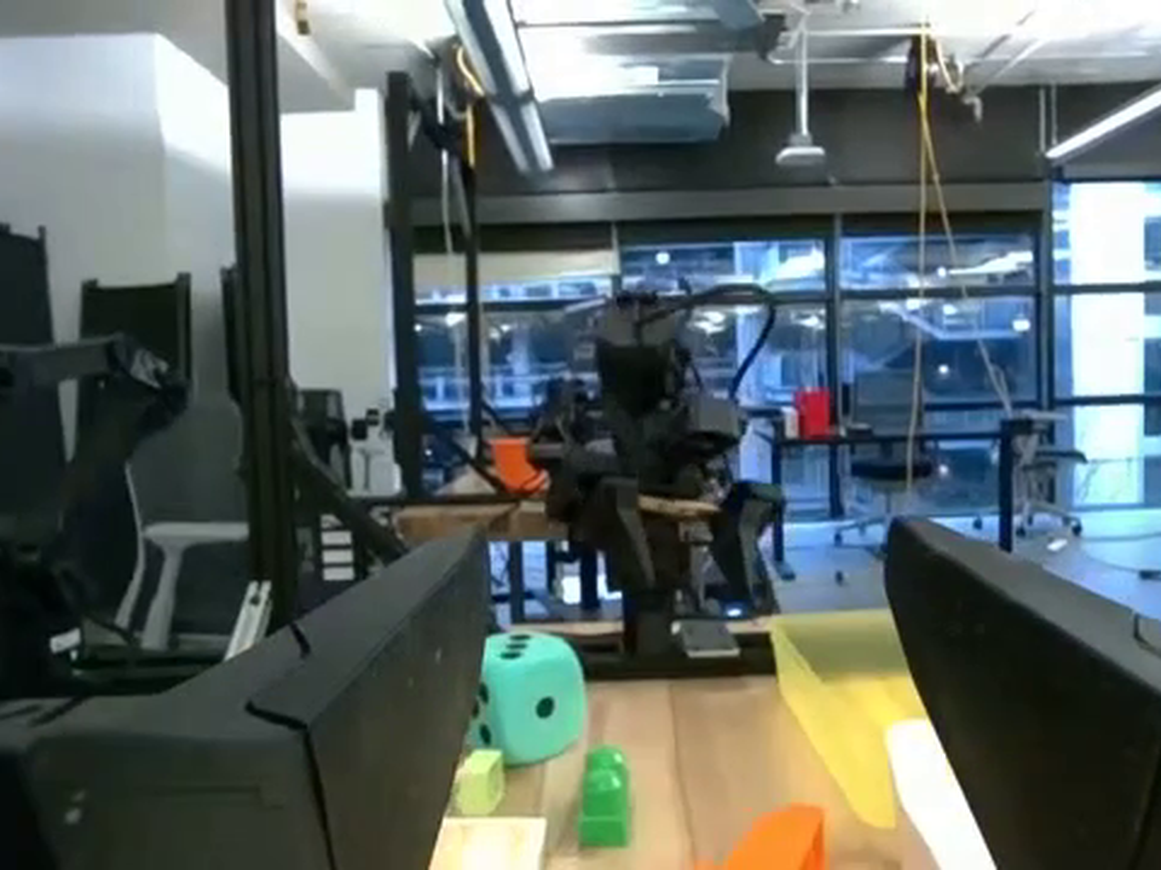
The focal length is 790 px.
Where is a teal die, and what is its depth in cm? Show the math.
Location: (530, 704)
Opposite edges: (520, 764), (544, 633)
Apparent span = sqrt((544 - 520)^2 + (764 - 633)^2) = 133 px
Real span ≈ 9.6 cm
Depth = focal length * real span / apparent span = 790 * 9.6 / 133 = 57.0 cm
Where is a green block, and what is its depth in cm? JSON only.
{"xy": [477, 776], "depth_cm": 52.1}
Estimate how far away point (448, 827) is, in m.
0.480
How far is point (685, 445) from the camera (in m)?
0.580
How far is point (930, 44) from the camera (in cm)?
375.8
